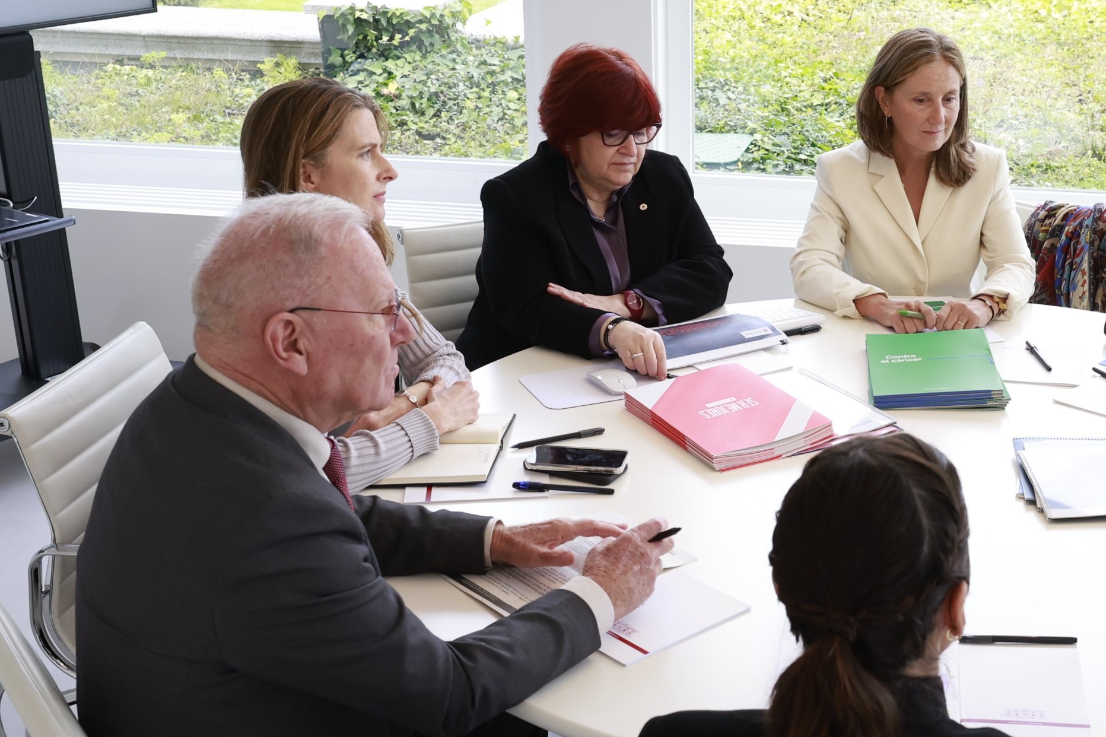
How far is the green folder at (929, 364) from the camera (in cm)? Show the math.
Edges: (867, 372), (997, 368)
Physical size ≈ 25.5 cm
Size in pixels = √((997 - 867)² + (372 - 368)²) = 130 px
Focal length ≈ 1570 px
Depth = focal length × physical size / size in pixels = 1570 × 25.5 / 130 = 308.0 cm
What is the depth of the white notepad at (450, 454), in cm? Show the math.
Edges: (388, 485), (507, 413)
Physical size ≈ 23.7 cm
Size in pixels = √((507 - 388)² + (485 - 413)²) = 139 px
Depth = focal length × physical size / size in pixels = 1570 × 23.7 / 139 = 267.7 cm
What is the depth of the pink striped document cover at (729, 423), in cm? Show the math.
Edges: (625, 397), (833, 436)
Physical size ≈ 38.4 cm
Size in pixels = √((833 - 625)² + (436 - 397)²) = 212 px
Depth = focal length × physical size / size in pixels = 1570 × 38.4 / 212 = 284.4 cm
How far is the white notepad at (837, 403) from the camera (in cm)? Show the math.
Edges: (768, 376), (880, 430)
Physical size ≈ 23.7 cm
Size in pixels = √((880 - 768)² + (430 - 376)²) = 124 px
Depth = focal length × physical size / size in pixels = 1570 × 23.7 / 124 = 300.1 cm
